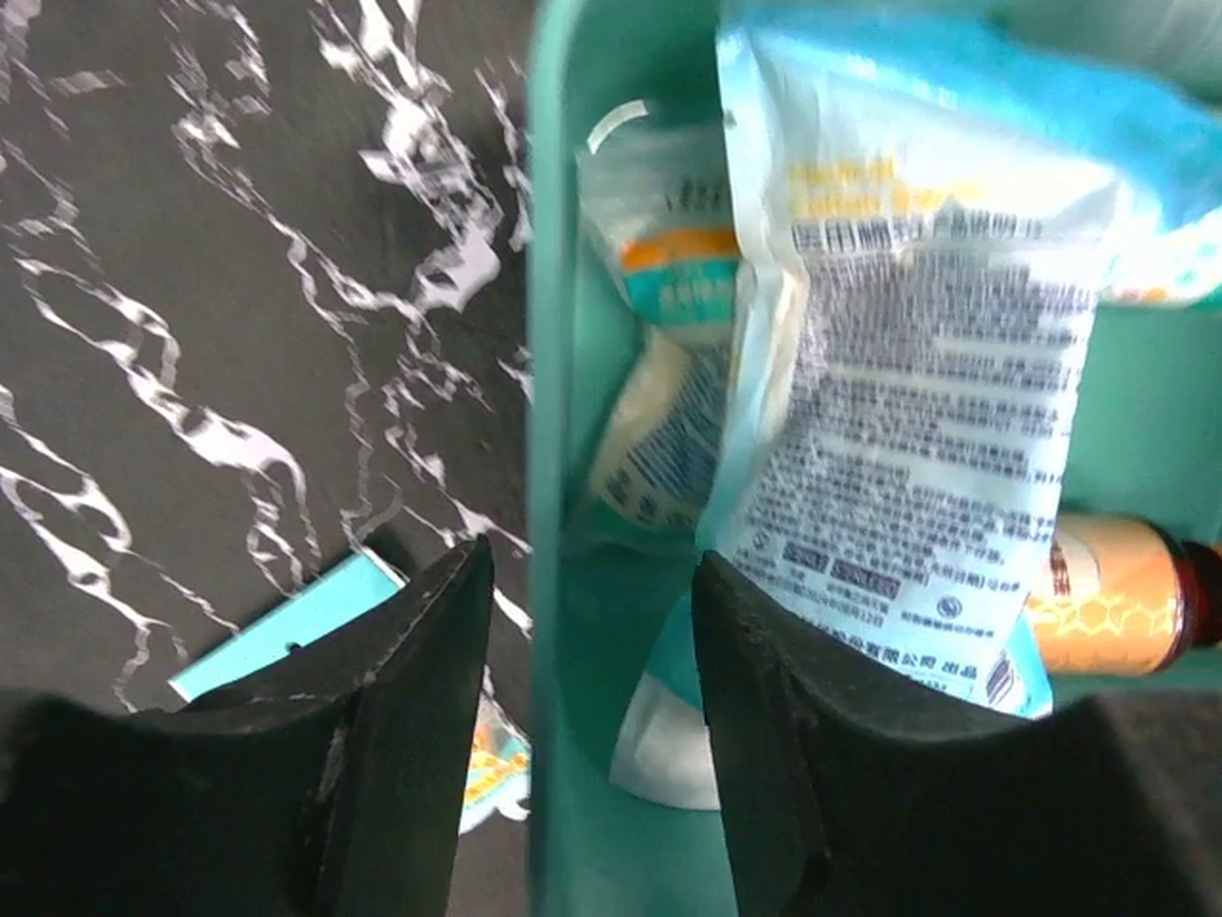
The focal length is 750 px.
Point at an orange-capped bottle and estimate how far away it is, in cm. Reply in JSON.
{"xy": [1127, 597], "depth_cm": 18.4}
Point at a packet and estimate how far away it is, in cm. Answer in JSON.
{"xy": [652, 182], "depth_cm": 16.0}
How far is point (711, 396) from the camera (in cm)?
17.7
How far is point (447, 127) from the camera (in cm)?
18.6
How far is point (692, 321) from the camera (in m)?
0.170
